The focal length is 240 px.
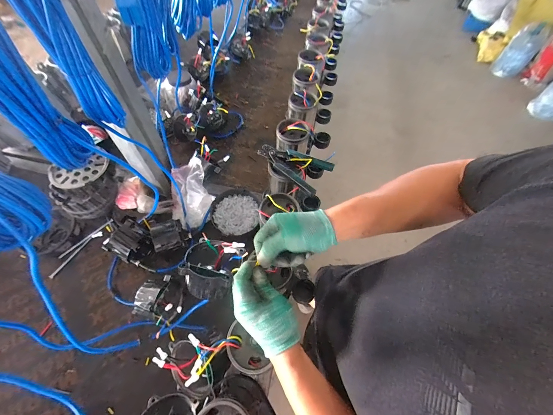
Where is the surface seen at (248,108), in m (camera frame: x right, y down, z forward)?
(-0.114, -0.404, 0.976)

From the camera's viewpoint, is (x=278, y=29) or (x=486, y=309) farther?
(x=278, y=29)

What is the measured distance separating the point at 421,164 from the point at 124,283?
8.201 feet

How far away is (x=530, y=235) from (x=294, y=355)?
295 millimetres

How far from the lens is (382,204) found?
36.5 cm

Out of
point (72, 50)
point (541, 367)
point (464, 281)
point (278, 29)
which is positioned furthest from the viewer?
point (278, 29)

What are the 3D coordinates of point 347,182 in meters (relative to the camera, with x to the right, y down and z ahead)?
(0.512, -0.176, 1.712)

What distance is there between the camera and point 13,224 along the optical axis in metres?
0.282

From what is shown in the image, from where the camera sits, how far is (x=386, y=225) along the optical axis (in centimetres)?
37.4

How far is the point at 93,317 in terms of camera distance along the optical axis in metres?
0.556

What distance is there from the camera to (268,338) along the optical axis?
33.3 cm

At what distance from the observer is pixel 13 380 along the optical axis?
296mm

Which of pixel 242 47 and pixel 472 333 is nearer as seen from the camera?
pixel 472 333

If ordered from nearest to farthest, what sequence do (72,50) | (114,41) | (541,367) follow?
(541,367) → (72,50) → (114,41)

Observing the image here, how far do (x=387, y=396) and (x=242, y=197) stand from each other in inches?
21.90

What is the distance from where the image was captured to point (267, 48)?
118.7 centimetres

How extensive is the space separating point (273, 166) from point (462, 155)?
2.520 metres

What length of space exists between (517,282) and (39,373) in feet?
2.672

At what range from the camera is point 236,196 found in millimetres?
706

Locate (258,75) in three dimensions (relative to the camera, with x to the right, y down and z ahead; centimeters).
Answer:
(-8.2, -59.8, 107.7)

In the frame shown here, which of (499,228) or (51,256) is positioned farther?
(51,256)

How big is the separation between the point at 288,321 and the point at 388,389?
0.139m

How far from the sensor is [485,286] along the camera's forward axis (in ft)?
0.658
